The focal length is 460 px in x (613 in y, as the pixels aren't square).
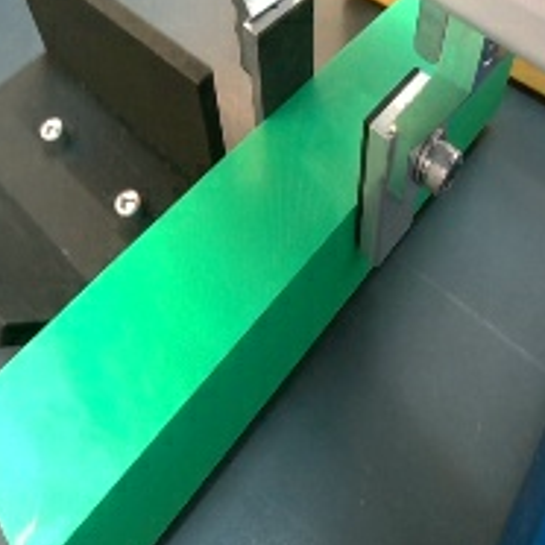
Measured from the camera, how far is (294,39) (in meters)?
0.152

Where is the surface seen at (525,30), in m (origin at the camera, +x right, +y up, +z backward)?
(0.035, 0.025, -0.061)

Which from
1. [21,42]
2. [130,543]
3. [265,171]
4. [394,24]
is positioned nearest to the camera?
[130,543]

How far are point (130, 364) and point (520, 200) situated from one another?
0.154 m

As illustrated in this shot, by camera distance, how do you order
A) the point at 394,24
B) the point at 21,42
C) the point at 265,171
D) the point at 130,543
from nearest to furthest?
the point at 130,543, the point at 265,171, the point at 394,24, the point at 21,42

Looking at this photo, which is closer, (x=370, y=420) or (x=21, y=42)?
(x=370, y=420)

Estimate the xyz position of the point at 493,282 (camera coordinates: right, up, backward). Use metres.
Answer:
(0.082, -0.003, -0.163)

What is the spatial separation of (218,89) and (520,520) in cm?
18.0

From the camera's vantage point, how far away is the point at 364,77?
6.43 inches

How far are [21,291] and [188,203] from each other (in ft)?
0.176

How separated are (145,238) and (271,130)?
50 millimetres

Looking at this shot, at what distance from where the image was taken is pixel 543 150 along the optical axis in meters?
0.189

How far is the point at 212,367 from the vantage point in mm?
119

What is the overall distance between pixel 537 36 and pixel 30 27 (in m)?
0.264

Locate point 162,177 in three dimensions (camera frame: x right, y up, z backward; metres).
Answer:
(-0.044, 0.029, -0.189)

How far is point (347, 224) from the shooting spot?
0.139 metres

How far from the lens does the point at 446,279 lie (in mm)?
165

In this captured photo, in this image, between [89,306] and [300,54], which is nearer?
[89,306]

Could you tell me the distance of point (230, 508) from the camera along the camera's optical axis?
137 mm

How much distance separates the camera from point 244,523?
0.135 m

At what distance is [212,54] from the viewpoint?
23.3 centimetres

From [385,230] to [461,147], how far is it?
69mm

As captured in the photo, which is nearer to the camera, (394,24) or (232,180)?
(232,180)
